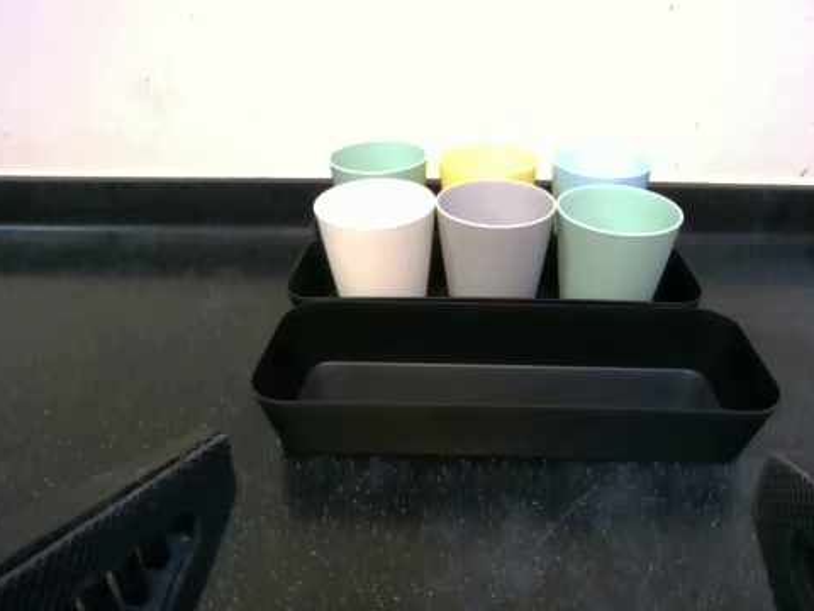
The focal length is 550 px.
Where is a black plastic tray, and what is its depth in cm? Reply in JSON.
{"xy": [607, 382], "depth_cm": 33.3}
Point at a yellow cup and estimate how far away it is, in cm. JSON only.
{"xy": [484, 162], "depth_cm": 44.1}
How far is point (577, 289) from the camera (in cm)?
35.3
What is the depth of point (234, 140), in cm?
49.2
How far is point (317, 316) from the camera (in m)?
0.33
